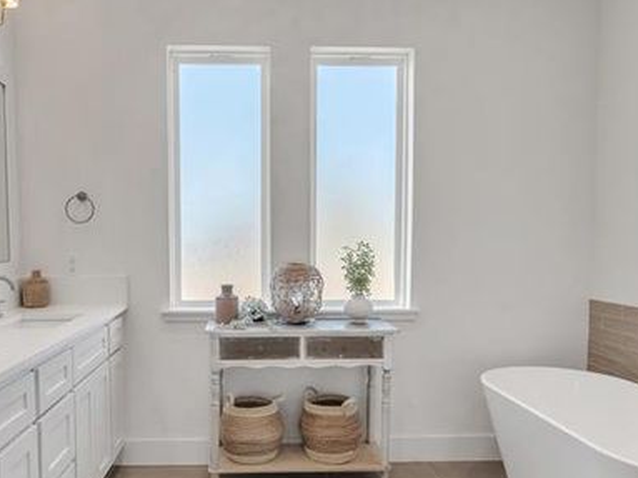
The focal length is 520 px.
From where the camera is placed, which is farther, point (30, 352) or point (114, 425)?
point (114, 425)

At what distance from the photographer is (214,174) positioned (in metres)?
3.01

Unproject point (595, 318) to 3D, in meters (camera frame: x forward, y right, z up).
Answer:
(3.20, 1.56, -0.48)

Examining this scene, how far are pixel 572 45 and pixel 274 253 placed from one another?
209 centimetres

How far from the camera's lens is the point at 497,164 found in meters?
3.20

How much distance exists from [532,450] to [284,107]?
2.12 m

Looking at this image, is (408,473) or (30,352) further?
(408,473)

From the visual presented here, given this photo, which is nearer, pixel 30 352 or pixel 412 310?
pixel 30 352

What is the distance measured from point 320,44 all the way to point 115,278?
1.75m

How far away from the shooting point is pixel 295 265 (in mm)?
2824

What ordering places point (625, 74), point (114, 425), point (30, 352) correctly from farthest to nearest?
point (625, 74)
point (114, 425)
point (30, 352)

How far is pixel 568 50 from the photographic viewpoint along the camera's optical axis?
3.27 meters

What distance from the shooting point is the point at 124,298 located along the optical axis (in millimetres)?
2826

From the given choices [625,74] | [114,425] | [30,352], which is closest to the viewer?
[30,352]

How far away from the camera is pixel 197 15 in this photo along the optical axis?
292cm

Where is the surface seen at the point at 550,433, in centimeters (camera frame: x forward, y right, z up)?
(219, 91, -80)

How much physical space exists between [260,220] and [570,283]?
1864 mm

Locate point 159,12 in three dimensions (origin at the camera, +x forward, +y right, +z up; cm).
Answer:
(289, -91, 123)

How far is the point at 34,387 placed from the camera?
1643 millimetres

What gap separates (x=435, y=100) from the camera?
3148 mm

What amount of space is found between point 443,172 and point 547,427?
150cm

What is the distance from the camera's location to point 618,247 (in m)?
3.08

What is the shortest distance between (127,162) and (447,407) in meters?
2.32
